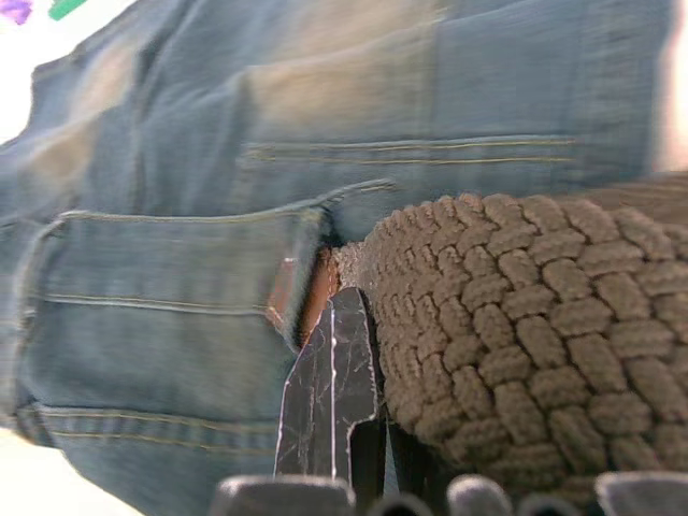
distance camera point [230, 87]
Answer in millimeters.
About 228mm.

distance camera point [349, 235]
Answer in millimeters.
About 157mm.

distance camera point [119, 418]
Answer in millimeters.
About 179mm.

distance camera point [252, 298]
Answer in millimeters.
About 164mm.

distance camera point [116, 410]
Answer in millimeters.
About 181mm.

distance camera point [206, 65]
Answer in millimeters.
About 249mm.

